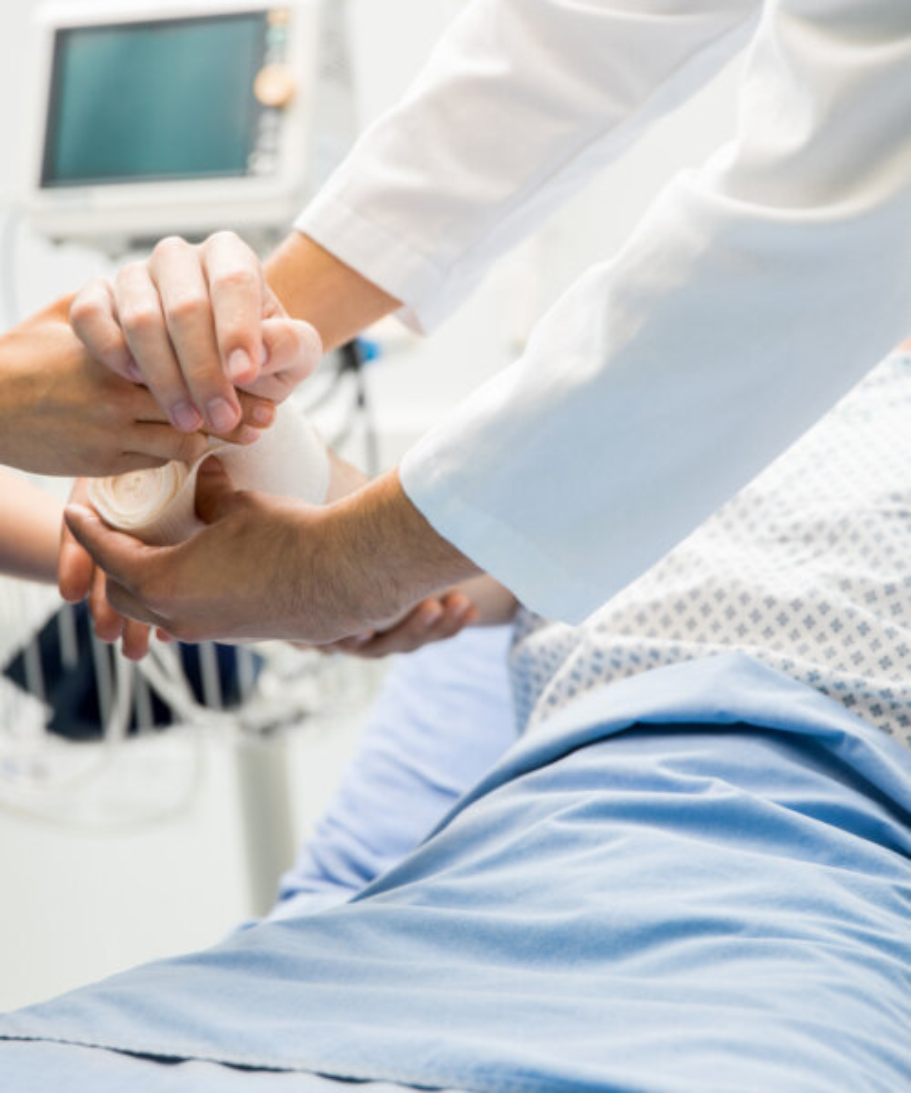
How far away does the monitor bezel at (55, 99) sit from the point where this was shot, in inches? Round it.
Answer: about 81 inches
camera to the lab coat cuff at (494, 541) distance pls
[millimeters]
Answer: about 1312 millimeters
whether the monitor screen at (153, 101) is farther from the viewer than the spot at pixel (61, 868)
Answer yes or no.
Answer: no
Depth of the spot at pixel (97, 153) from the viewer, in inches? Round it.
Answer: about 81 inches
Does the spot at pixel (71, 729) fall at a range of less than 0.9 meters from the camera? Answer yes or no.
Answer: no
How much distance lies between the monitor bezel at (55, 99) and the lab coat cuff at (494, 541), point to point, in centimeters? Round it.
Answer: about 95 centimeters
